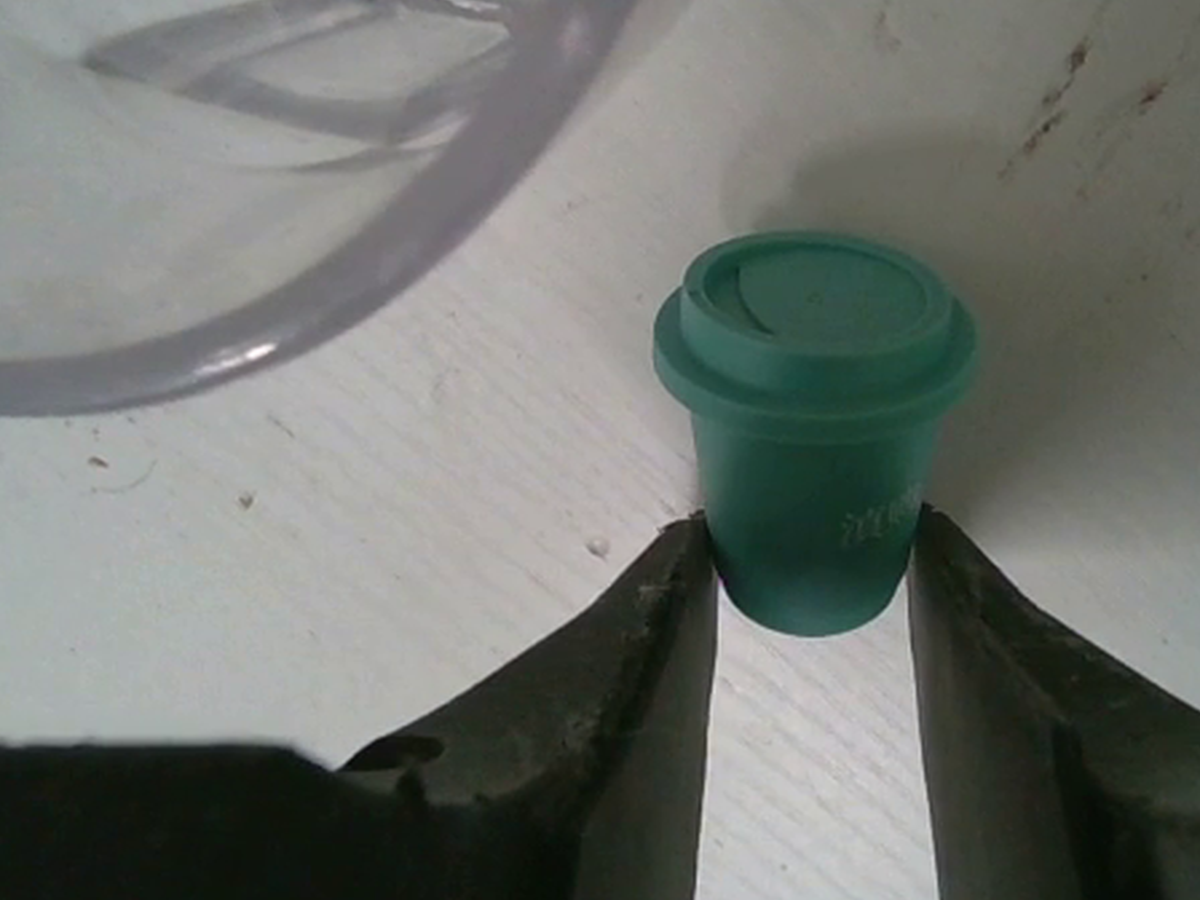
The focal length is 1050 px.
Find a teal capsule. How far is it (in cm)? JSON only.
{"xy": [815, 413], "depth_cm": 10.5}
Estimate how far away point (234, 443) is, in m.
0.16
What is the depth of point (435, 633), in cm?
16.3
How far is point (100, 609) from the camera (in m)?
0.17
